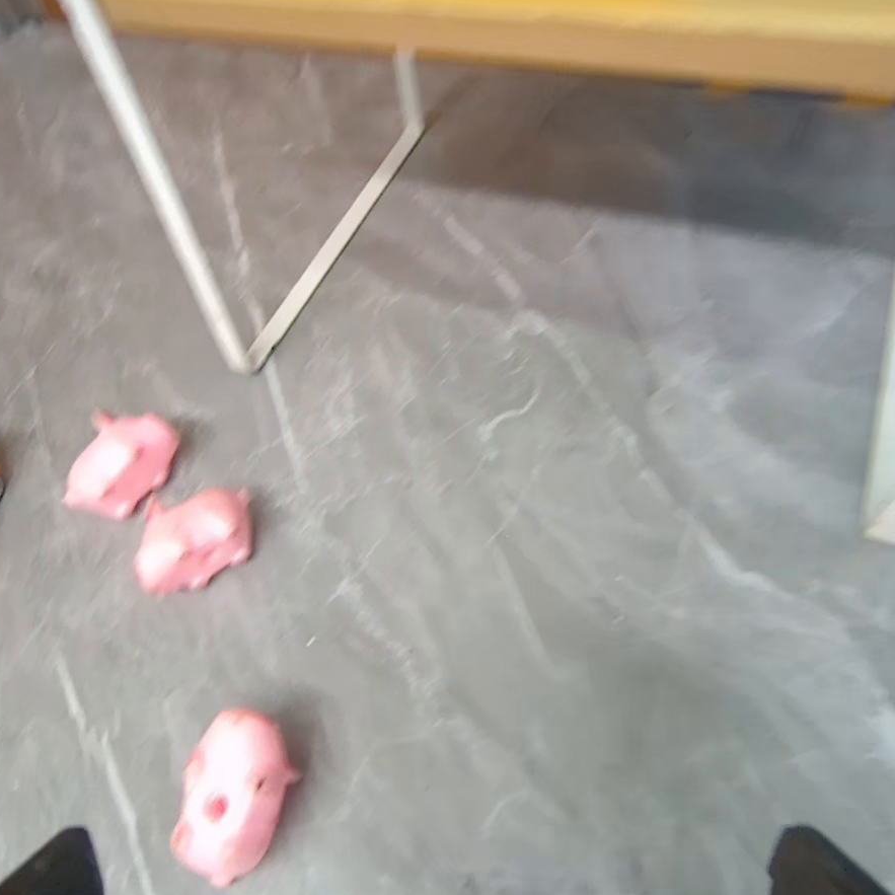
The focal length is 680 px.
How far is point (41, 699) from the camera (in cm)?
26.4
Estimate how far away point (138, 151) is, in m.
0.252
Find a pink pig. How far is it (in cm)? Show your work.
Location: (237, 767)
Opposite edges: (185, 777), (277, 818)
Size in pixels = sqrt((277 - 185)^2 + (818 - 777)^2) = 101 px
Actual size: about 3.1 cm
Distance = focal length * actual size / size in pixels = 680 * 3.1 / 101 = 20.9 cm
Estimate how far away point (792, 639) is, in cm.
23.7
